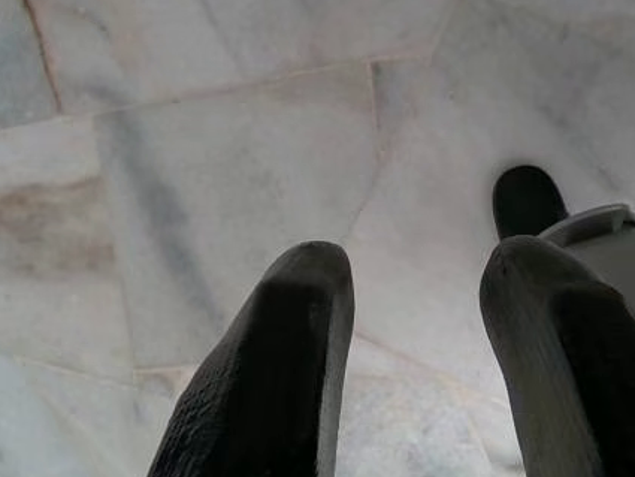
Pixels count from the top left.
Operator: Need depth of the marble floor located at (191, 88) from the camera. A rough figure will do. Use a full sentence.
Robot: From where the picture was taken, the marble floor located at (191, 88) is about 70 centimeters away.
Operator: Tell me the distance from the viewpoint to pixel (454, 341). A rough figure will do. Use a full sentence.
Robot: Along the camera's viewing axis, pixel (454, 341) is 65 centimeters out.
Operator: What depth does the camera see pixel (329, 15) at? A rough figure will do. Use a full sentence.
Robot: The distance between the camera and pixel (329, 15) comes out to 65 centimeters.
Operator: How much distance separates the camera from pixel (460, 151)? A rough figure will do. Use a full sentence.
Robot: Pixel (460, 151) has a depth from the camera of 63 centimeters.
Operator: Quick one: depth of pixel (466, 226)? A rough figure will do. Use a full sentence.
Robot: The depth of pixel (466, 226) is 64 centimeters.
Operator: Taking depth into account, what's the distance between the marble floor located at (191, 88) and pixel (73, 36)? A rough figure will do. Use a full sentence.
Robot: Taking depth into account, the marble floor located at (191, 88) and pixel (73, 36) are 16 centimeters apart.
